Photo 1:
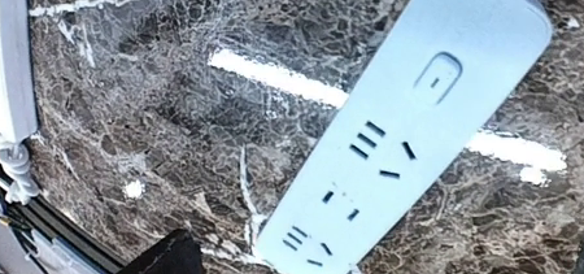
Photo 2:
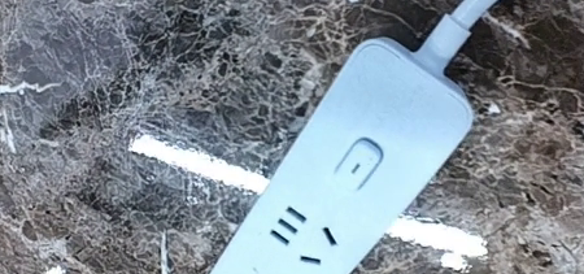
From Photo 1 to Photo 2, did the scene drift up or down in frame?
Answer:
down
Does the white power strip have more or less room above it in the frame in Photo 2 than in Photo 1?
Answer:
more
